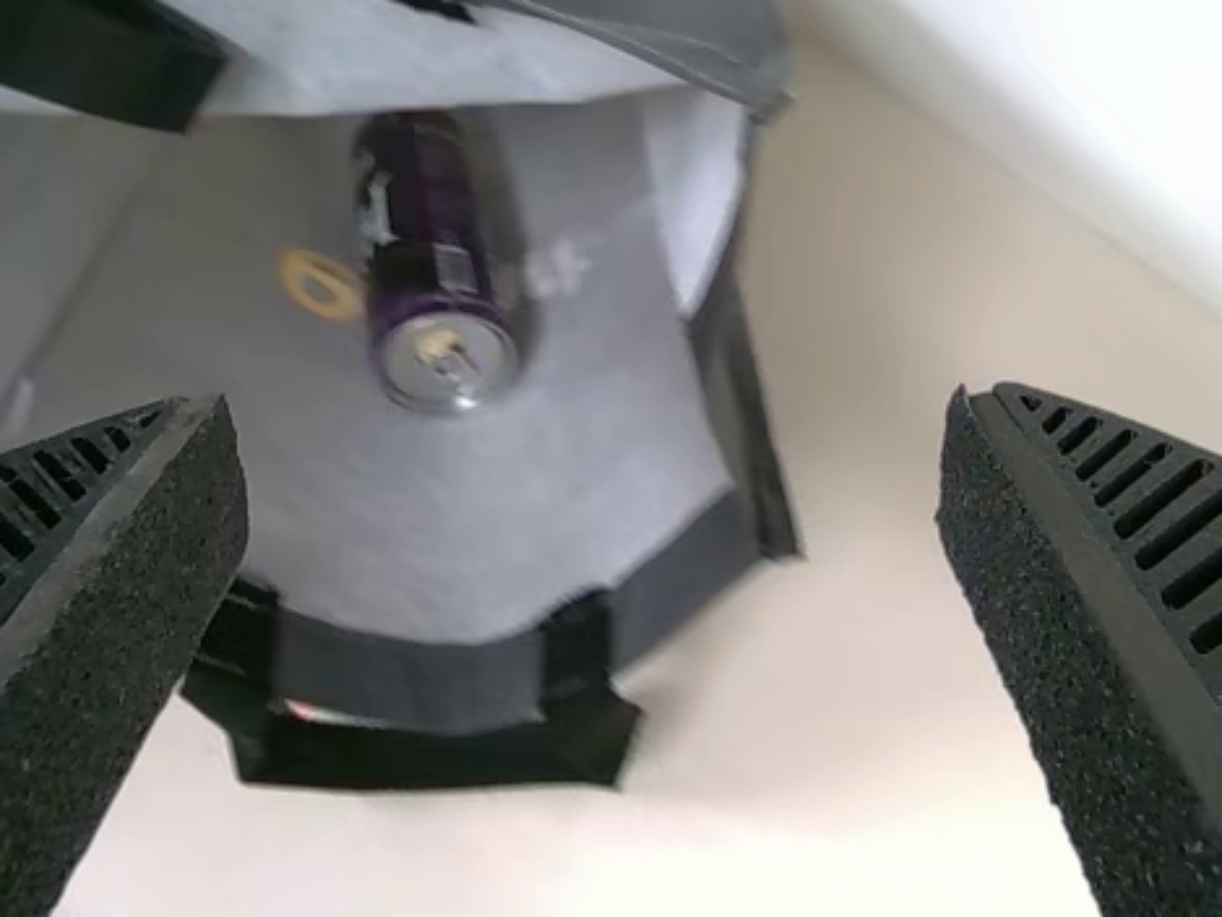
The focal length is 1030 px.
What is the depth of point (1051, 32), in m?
0.44
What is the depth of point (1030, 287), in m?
0.48
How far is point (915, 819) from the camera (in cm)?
36.9
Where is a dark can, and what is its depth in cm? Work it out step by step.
Pixel: (441, 339)
Endpoints: (367, 276), (483, 247)
Apparent size = sqrt((483 - 367)**2 + (276 - 247)**2) = 120 px
Actual size ~ 4.8 cm
Depth = focal length * actual size / apparent size = 1030 * 4.8 / 120 = 41.2 cm
